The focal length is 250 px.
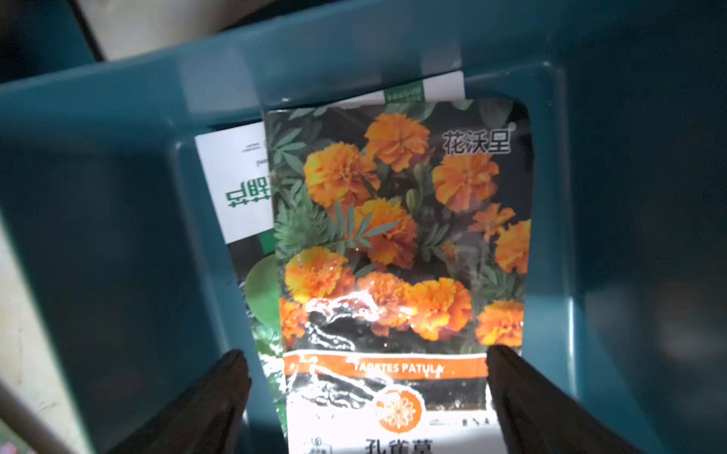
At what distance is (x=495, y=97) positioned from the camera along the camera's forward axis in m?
0.105

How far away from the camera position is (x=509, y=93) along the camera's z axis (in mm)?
107

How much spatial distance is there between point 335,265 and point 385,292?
25 mm

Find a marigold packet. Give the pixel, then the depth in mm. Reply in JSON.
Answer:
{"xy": [401, 243], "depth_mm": 111}

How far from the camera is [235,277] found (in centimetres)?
12.8

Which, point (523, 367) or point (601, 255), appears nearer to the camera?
point (523, 367)

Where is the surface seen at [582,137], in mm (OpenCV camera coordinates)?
(87, -32, 101)

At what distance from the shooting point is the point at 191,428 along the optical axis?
68 millimetres

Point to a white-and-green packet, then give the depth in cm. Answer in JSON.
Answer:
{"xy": [240, 185], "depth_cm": 11.6}

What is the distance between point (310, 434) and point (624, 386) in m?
0.137

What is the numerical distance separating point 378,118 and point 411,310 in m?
0.079

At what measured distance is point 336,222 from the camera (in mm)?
112

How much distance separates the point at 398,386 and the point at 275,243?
8.5 centimetres

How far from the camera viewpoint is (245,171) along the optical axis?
11.5 centimetres

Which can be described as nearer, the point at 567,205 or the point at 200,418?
the point at 200,418

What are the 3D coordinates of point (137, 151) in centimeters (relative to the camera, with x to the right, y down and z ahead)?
(-9.5, -2.8, 10.7)

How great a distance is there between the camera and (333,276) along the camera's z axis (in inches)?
4.55

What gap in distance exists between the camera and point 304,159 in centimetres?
11.0

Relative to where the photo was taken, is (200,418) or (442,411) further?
(442,411)
